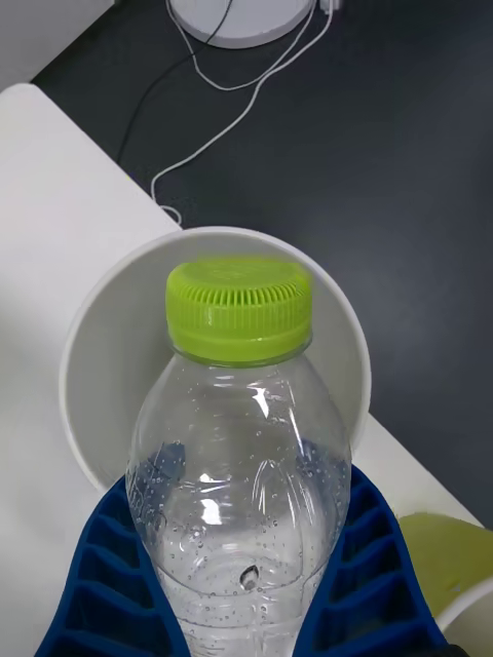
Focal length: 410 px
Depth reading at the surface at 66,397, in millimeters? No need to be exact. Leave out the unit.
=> 271
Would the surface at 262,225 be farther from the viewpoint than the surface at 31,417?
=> Yes.
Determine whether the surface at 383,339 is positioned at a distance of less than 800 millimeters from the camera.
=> No.
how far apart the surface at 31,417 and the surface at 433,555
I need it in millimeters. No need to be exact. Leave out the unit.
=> 463
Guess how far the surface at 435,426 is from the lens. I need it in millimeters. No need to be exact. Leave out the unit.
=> 1149
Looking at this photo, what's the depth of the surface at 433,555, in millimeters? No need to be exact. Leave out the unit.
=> 315
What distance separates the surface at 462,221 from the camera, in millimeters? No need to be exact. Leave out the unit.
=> 1252
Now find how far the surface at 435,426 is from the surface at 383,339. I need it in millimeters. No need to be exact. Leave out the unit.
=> 288
